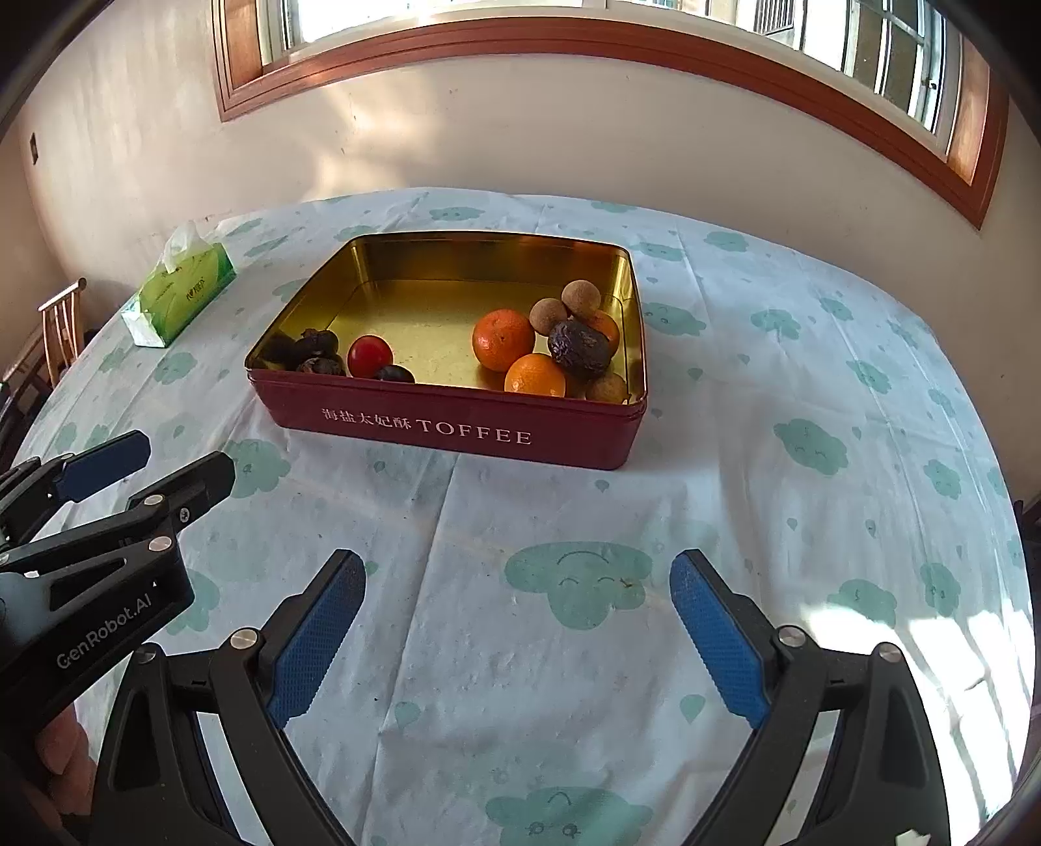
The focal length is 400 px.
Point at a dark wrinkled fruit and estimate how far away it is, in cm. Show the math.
Location: (580, 347)
Edge pixels: (550, 334), (608, 366)
Apparent size = √((608 - 550)² + (366 - 334)²) = 66 px
Physical size ≈ 3.7 cm
Distance from the camera = focal length · physical size / apparent size = 400 · 3.7 / 66 = 22.4 cm
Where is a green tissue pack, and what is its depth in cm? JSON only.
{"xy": [193, 271], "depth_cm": 30.7}
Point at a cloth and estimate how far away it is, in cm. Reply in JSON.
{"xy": [811, 442], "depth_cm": 22.9}
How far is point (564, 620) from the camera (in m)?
0.170
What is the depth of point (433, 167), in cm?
56.7
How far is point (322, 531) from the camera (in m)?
0.193
